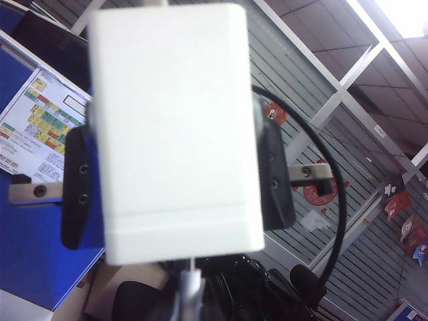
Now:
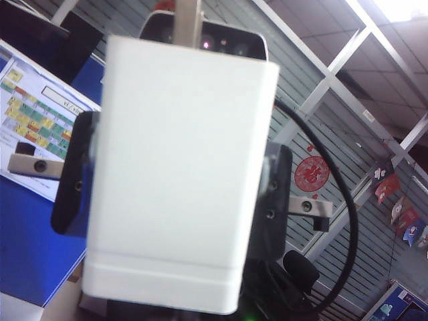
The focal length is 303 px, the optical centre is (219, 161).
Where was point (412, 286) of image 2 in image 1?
[422, 307]
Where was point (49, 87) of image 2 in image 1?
[71, 97]
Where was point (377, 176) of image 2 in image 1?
[387, 192]
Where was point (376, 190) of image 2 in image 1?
[386, 206]
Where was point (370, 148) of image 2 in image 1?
[381, 163]
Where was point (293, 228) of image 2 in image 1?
[300, 241]
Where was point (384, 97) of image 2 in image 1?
[396, 113]
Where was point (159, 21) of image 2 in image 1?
moved
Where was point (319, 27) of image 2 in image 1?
[331, 41]
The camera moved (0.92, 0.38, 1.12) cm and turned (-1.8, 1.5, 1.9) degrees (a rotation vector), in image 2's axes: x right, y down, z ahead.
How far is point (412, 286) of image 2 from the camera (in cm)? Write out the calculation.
In image 1: (422, 307)
Lens distortion: small
Corrected for the turn = (422, 307) rotated by (1.8, -1.5, -1.9) degrees = (412, 287)
Disparity in y = 287 - 286 = 1 px, too small to triangulate
Estimated depth: about 276.1 cm
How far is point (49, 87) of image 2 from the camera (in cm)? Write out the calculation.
In image 1: (71, 97)
Lens distortion: small
Corrected for the turn = (71, 97) rotated by (1.8, -1.5, -1.9) degrees = (58, 91)
Disparity in x = 58 - 49 = 9 px, too small to triangulate
Estimated depth: about 55.8 cm
